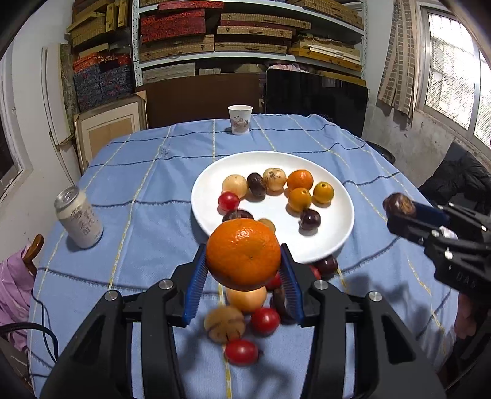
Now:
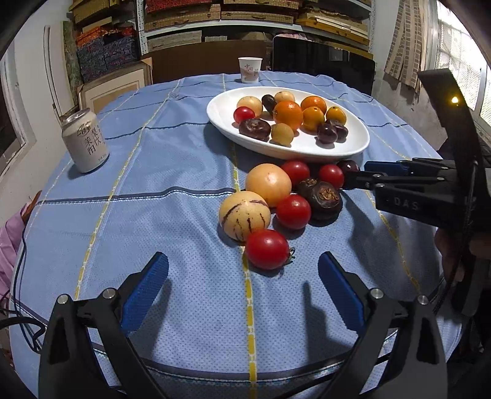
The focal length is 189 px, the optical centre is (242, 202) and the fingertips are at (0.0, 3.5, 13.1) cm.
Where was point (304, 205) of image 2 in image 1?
[274, 317]
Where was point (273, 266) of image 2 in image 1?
[245, 363]
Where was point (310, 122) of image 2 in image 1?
[295, 204]
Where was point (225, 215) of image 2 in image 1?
[209, 328]
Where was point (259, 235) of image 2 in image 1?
[235, 344]
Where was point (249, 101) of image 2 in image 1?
[234, 182]
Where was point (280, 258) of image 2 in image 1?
[250, 360]
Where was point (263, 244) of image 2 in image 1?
[237, 351]
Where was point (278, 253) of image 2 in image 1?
[249, 358]
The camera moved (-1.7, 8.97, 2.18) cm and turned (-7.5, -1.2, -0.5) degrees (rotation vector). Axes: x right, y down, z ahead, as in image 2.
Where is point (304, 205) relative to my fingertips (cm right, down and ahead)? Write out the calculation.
Same point in image 1: (274, 317)
Lens distortion: too large to triangulate
Depth: about 14.6 cm
Right of the camera = (x - centre x) * depth / focal length = (304 - 242) * 14.6 / 189 = 4.8 cm
Down from the camera = (y - centre y) * depth / focal length = (205 - 202) * 14.6 / 189 = 0.2 cm
From the fingertips = (right, down, depth) - fingertips = (4.8, 0.2, 14.6) - (0.0, 3.5, 13.1) = (4.8, -3.3, 1.5) cm
Would the fingertips close on that exact spot? no
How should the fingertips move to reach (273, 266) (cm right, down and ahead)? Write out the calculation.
Same point in image 1: (245, 363)
Lens distortion: too large to triangulate
Depth: about 12.6 cm
Right of the camera: about 2.2 cm
Down from the camera: about 4.5 cm
From the fingertips = (right, down, depth) - fingertips = (2.2, 4.5, 12.6) - (0.0, 3.5, 13.1) = (2.2, 1.0, -0.5) cm
Would the fingertips close on that exact spot? maybe
